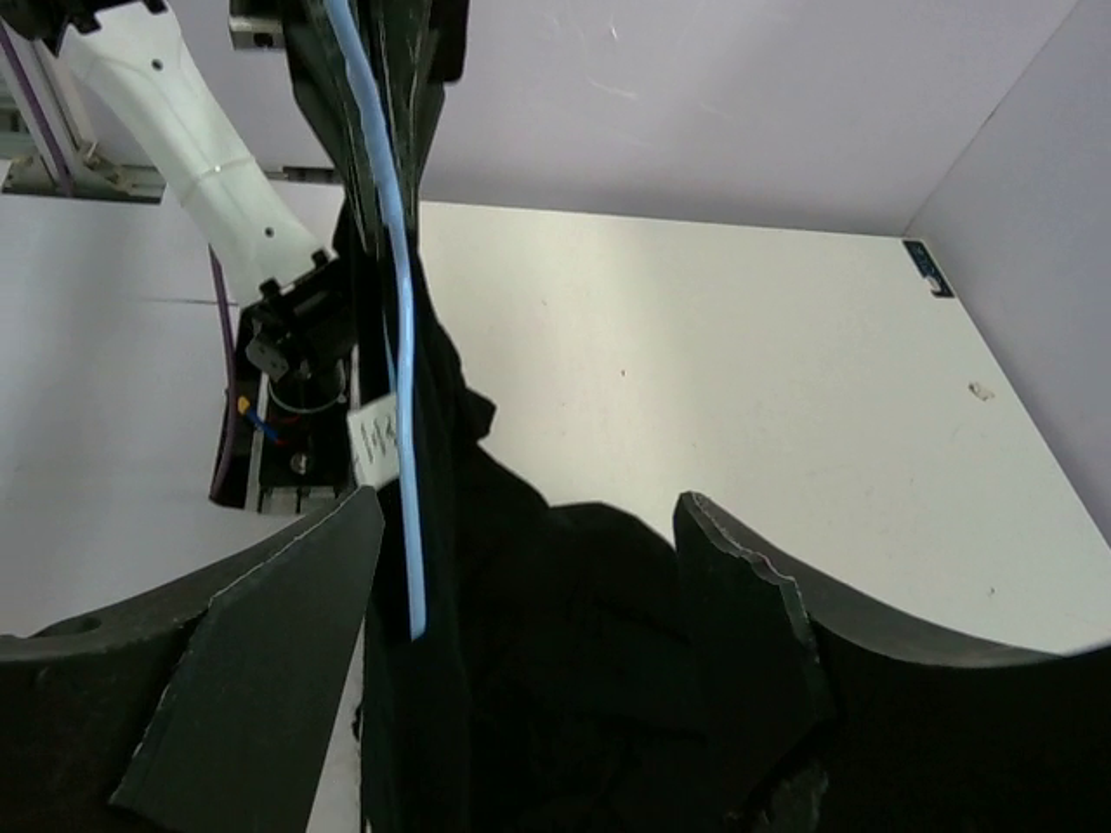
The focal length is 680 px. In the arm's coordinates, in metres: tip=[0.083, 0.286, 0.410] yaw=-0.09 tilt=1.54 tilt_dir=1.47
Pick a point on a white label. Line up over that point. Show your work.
White label: at (372, 426)
Spot straight below the gripper: (431, 796)
Offset right in the image ≈ -0.045 m
Offset up in the image ≈ 0.067 m
Image right, in the arm's axes = (cos(yaw), sin(yaw)) = (cos(-0.09), sin(-0.09)) = (0.996, -0.090)
Image up, in the arm's axes = (-sin(yaw), cos(yaw)) = (0.090, 0.996)
Move = offset right · image right + offset up · image up = -0.045 · (0.996, -0.090) + 0.067 · (0.090, 0.996) = (-0.039, 0.071) m
Goal = tip + move = (0.083, 0.286) + (-0.039, 0.071) = (0.044, 0.357) m
Length of the move = √((-0.039)² + 0.071²) = 0.081 m
Lined up before the move (within 0.02 m)? 0.081 ≥ 0.02, so no
